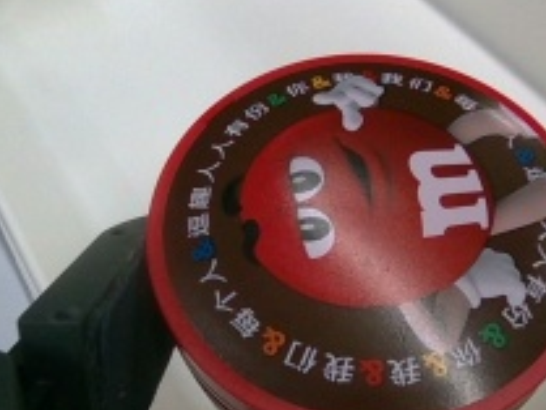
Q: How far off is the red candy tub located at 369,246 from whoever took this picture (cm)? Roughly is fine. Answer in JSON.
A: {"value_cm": 8}
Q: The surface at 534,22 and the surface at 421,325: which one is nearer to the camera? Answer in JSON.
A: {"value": "surface at 421,325"}
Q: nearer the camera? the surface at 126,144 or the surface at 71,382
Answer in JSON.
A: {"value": "surface at 71,382"}
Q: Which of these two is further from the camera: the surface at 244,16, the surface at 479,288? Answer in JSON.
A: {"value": "surface at 244,16"}
